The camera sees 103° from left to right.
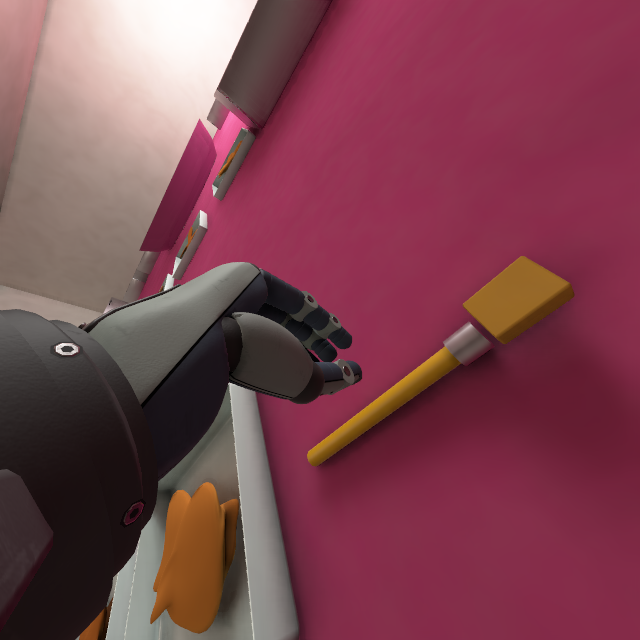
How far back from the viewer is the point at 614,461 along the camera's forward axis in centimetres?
13.8

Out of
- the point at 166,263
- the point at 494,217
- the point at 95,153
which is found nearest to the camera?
the point at 494,217

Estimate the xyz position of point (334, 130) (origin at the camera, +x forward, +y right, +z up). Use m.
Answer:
(0.567, 0.033, 0.427)

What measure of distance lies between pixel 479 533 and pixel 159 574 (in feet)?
1.632

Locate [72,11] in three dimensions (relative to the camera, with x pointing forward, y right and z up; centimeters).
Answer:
(282.6, -278.2, 346.7)

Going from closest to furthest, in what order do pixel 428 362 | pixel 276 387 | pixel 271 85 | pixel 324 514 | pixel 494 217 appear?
1. pixel 276 387
2. pixel 428 362
3. pixel 494 217
4. pixel 324 514
5. pixel 271 85

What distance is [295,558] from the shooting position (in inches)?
10.47

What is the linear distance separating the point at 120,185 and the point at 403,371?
5224mm

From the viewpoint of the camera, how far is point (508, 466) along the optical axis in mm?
168

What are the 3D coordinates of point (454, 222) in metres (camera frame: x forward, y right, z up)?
(0.261, 0.140, 0.101)

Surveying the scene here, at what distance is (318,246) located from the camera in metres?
0.447

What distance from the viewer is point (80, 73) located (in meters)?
3.099

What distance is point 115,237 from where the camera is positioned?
13.865 feet

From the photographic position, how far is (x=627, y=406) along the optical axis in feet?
0.462

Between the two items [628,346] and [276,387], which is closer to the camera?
[276,387]

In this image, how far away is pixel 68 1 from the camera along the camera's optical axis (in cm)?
278.1

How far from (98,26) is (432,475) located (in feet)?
17.160

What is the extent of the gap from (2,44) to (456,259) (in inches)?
184.43

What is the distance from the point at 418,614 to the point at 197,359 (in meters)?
0.249

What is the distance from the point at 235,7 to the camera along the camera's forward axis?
3.199m

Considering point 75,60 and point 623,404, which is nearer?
point 623,404

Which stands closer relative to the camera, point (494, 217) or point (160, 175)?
point (494, 217)

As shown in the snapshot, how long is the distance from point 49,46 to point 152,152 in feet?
4.087
